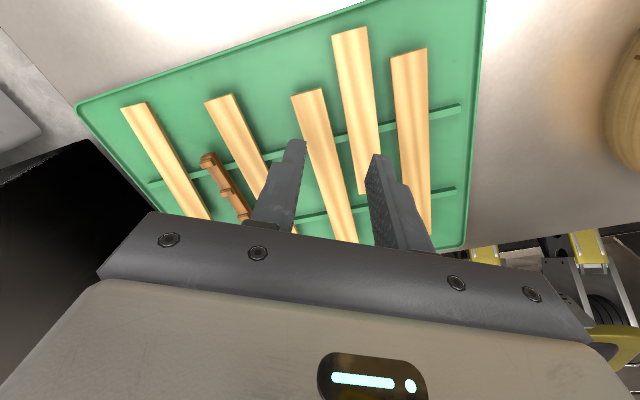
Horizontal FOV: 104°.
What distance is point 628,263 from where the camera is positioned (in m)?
1.165

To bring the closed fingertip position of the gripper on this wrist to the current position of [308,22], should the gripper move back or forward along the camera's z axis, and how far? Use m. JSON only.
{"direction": "forward", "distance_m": 0.052}

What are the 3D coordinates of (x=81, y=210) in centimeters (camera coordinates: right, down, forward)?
(-98.1, 4.3, 103.1)

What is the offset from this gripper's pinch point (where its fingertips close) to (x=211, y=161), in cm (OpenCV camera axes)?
(-12.5, -1.8, 11.4)

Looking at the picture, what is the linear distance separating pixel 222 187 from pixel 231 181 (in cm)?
1.2

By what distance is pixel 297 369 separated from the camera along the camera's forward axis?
4.2 cm

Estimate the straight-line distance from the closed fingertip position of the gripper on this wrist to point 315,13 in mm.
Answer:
143

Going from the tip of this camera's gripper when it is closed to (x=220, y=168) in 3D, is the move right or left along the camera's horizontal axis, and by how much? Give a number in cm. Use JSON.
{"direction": "left", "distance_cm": 12.0}

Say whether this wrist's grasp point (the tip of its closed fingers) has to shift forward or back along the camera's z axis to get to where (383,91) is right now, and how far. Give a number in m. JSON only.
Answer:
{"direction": "forward", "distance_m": 0.087}

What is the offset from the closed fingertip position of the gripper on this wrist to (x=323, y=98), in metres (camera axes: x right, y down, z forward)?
(-0.007, -0.070, 0.080)

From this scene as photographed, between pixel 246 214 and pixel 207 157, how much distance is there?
8.2cm

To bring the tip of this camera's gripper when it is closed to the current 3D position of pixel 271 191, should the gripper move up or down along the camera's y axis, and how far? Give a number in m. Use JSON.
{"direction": "down", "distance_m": 0.020}

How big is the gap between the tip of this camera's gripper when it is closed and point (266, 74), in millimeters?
138

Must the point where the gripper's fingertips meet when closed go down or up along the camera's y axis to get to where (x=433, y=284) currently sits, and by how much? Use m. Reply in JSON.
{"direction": "down", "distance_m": 0.044}

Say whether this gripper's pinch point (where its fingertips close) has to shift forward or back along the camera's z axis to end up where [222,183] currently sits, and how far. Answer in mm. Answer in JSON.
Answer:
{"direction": "forward", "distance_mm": 136}

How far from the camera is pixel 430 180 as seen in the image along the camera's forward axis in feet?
0.971

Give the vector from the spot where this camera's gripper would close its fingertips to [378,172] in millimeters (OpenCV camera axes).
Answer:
(20, 9, -21)

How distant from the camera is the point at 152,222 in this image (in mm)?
62

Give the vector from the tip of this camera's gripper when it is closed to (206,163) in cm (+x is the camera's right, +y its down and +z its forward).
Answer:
(-13.0, -1.6, 11.4)
